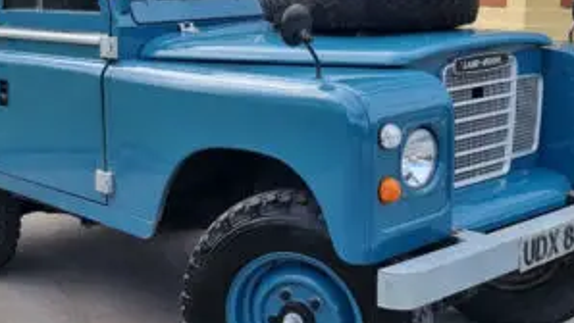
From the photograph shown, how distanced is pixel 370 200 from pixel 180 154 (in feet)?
3.34

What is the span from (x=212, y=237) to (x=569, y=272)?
2.02 metres

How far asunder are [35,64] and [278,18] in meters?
1.36

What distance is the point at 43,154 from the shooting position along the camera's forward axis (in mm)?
4907

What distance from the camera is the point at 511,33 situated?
4.30m

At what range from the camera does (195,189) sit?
4.46 metres

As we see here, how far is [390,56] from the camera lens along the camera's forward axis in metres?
3.71

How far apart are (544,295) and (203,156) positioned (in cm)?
198

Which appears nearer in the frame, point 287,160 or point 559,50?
point 287,160

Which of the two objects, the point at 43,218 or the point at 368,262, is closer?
the point at 368,262

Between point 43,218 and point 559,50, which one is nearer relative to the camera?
point 559,50

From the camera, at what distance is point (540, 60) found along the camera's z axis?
4.55m

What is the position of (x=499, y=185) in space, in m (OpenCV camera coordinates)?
(0.90, 0.10, 4.34)

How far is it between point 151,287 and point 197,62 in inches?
76.5

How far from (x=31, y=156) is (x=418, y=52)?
223 cm

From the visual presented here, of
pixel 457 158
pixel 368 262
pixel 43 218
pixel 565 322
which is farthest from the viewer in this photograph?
pixel 43 218

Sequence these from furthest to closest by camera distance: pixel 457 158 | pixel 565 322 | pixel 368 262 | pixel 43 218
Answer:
pixel 43 218, pixel 565 322, pixel 457 158, pixel 368 262

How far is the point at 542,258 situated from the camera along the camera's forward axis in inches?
153

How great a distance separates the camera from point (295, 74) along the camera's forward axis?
149 inches

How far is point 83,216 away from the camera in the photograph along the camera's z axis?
4.74m

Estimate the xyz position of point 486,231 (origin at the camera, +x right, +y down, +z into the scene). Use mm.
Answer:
(774, 273, 3981)

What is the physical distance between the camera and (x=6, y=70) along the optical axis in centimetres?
512

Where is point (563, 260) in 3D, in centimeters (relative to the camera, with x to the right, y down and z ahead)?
(133, 48, 498)
